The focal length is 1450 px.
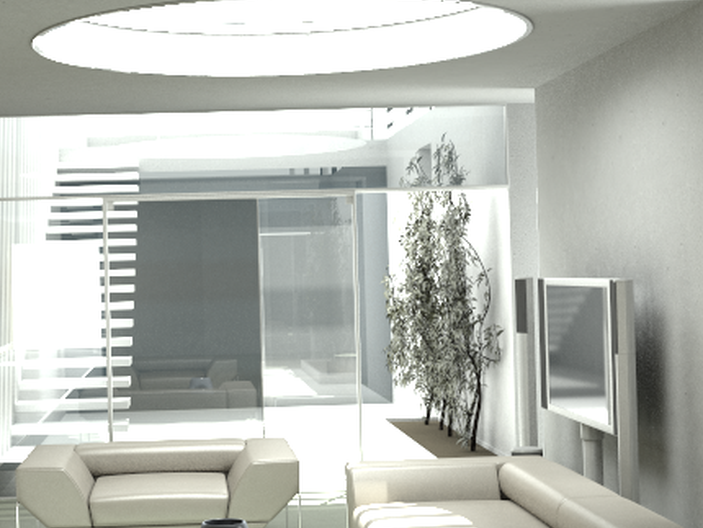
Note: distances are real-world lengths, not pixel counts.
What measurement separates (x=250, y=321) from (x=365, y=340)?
638cm

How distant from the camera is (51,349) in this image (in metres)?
10.1

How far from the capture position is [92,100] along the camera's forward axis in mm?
9374

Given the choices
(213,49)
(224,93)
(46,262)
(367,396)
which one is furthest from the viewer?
(367,396)

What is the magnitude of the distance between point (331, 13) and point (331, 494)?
3.55m

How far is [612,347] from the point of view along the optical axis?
23.9ft

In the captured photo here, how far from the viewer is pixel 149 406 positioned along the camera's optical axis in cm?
1013

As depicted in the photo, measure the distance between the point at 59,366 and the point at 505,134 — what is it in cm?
358

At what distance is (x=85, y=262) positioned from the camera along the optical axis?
1012cm

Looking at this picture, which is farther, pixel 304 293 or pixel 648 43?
pixel 304 293

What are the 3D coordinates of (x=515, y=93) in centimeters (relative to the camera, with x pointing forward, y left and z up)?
(992, -110, 115)

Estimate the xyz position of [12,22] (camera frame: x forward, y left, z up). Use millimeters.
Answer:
(6371, 1513, 1081)

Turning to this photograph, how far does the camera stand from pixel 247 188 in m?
10.3

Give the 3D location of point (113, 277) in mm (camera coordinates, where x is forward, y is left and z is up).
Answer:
(10112, 1675, -92)

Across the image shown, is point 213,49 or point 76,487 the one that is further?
point 213,49

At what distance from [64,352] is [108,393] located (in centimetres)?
43

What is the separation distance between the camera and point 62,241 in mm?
10108

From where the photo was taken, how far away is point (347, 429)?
10.3 metres

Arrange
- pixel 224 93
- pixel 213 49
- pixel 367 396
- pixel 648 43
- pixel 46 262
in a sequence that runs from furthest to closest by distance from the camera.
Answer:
pixel 367 396
pixel 46 262
pixel 224 93
pixel 213 49
pixel 648 43

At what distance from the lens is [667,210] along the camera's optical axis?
23.4 ft

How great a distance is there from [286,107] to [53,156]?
169 centimetres

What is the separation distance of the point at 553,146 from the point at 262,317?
242cm
